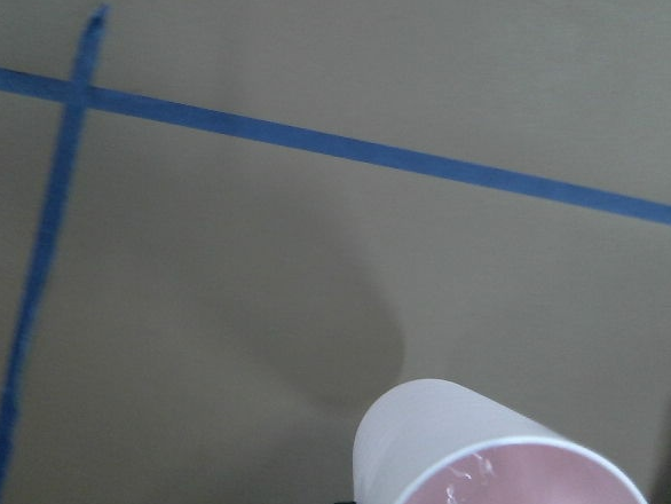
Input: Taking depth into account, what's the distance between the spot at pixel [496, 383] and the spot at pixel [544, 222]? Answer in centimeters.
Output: 8.2
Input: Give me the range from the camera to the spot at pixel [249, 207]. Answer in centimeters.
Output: 25.0
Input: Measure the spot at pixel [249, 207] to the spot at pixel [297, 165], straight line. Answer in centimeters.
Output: 3.0
